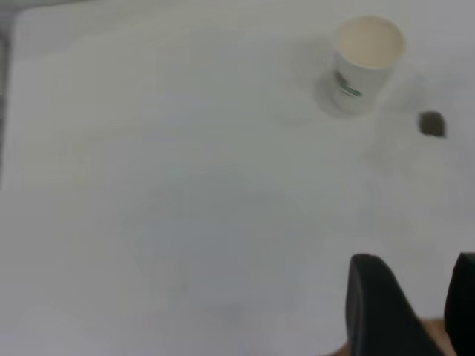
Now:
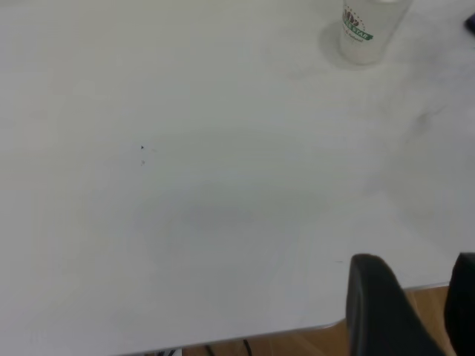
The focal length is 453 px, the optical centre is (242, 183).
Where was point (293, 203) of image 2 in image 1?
[294, 243]
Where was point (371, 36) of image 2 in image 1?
[359, 93]
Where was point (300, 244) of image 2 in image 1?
[301, 280]
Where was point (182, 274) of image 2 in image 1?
[199, 310]
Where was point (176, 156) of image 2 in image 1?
[189, 201]
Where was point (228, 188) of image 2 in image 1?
[236, 230]
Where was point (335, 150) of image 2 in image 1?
[330, 194]
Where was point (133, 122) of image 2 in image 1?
[151, 170]
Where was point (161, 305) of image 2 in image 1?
[181, 339]
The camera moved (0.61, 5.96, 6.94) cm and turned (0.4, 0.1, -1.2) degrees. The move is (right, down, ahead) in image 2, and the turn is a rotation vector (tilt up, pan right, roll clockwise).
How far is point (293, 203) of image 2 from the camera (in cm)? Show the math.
Same point in image 1: (294, 243)
Lens distortion: small
With the camera's turn undone = (294, 243) rotated by (-0.4, -0.1, 1.2) degrees = (292, 247)
Disparity in y = 247 - 203 = 44 px
Pixels from centre = 247 - 183 = 64 px
Depth = (focal length * move down - pixels from centre * move ahead) / disparity = (453 * 5.96 - 64 * 6.94) / 44 = (2699.88 - 444.16) / 44 = 2255.72 / 44 = 51.3 cm
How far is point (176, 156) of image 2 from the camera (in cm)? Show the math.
Same point in image 1: (189, 201)
Lens distortion: small
With the camera's turn undone = (189, 201) rotated by (-0.4, -0.1, 1.2) degrees = (188, 203)
Disparity in y = 203 - 156 = 47 px
Pixels from centre = 203 - 183 = 20 px
Depth = (focal length * move down - pixels from centre * move ahead) / disparity = (453 * 5.96 - 20 * 6.94) / 47 = (2699.88 - 138.8) / 47 = 2561.08 / 47 = 54.5 cm
